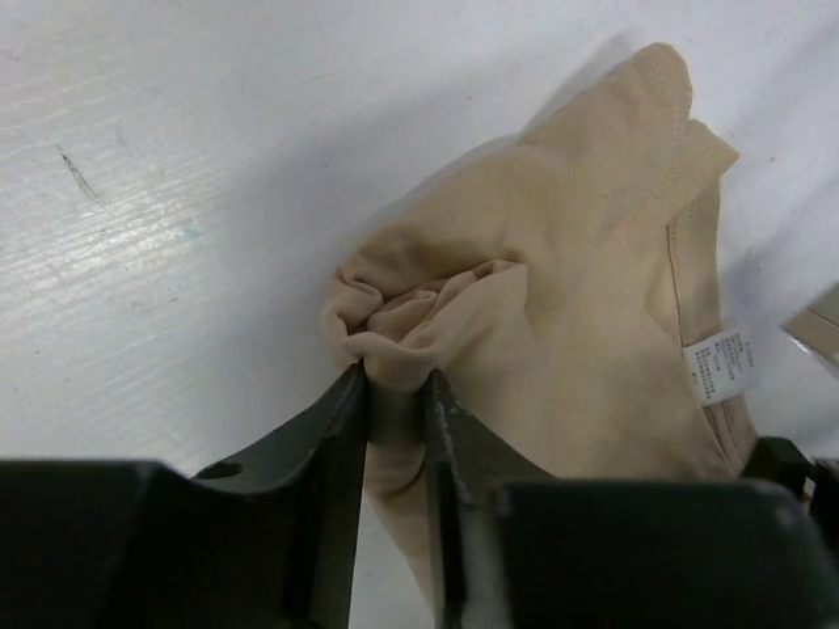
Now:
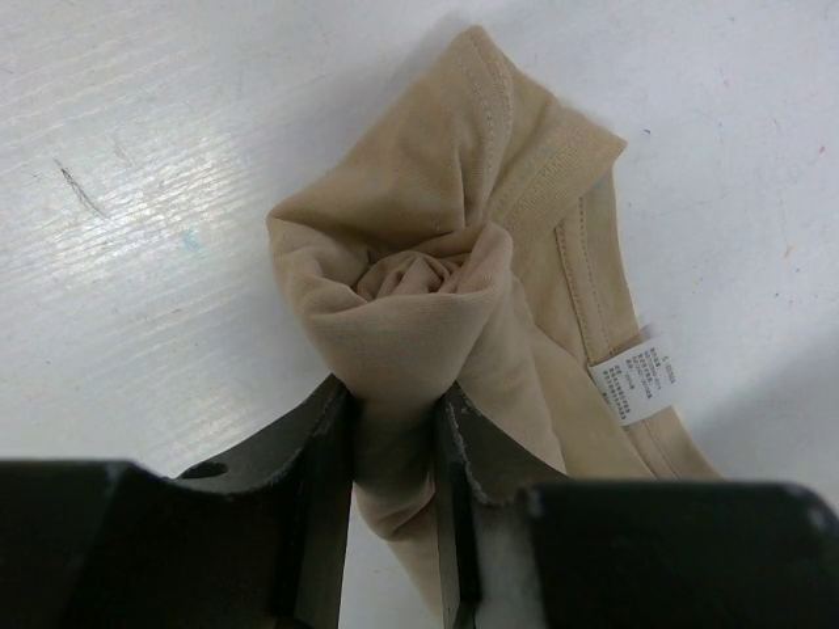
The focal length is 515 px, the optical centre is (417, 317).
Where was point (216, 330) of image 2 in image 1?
[213, 320]
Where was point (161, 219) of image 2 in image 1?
[161, 207]
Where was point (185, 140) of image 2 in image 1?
[188, 131]
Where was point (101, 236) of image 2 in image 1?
[100, 223]
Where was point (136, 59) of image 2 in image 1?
[143, 52]
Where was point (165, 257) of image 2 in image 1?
[164, 245]
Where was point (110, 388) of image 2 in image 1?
[102, 379]
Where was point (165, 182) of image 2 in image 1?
[167, 171]
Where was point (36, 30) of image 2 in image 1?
[44, 20]
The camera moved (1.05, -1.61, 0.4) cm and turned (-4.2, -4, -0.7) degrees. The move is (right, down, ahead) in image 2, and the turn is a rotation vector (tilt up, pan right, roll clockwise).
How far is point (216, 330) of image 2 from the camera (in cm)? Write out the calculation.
In image 1: (213, 320)
Lens distortion: small
With the camera's turn undone = (213, 320) rotated by (4.2, 4, 0.7) degrees = (253, 280)
Shift in y = 280 - 330 = -50 px
Pixels from centre = 280 - 317 = -37 px
Depth = (focal length * move down - pixels from centre * move ahead) / shift = (515 * (-1.61) - (-37) * 0.4) / (-50) = (-829.15 - (-14.8)) / (-50) = -814.35 / (-50) = 16.3 cm
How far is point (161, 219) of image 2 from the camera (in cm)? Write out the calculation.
In image 1: (161, 207)
Lens distortion: small
With the camera's turn undone = (161, 207) rotated by (4.2, 4, 0.7) degrees = (202, 168)
Shift in y = 168 - 219 = -51 px
Pixels from centre = 168 - 317 = -149 px
Depth = (focal length * move down - pixels from centre * move ahead) / shift = (515 * (-1.61) - (-149) * 0.4) / (-51) = (-829.15 - (-59.6)) / (-51) = -769.55 / (-51) = 15.1 cm
